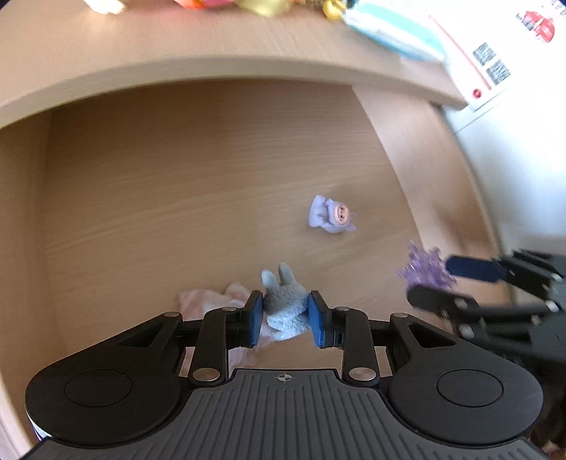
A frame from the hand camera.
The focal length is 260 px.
Q1. Which is the far one, the point at [479, 381] or the point at [217, 267]?
A1. The point at [217, 267]

Q2. Of the point at [472, 194] and the point at [69, 297], which one is farther from the camera?
A2. The point at [472, 194]

Q3. Checking: how far is the point at [133, 238] from my camera right now, in millimeters? No need to be exact.
A3. 188 millimetres

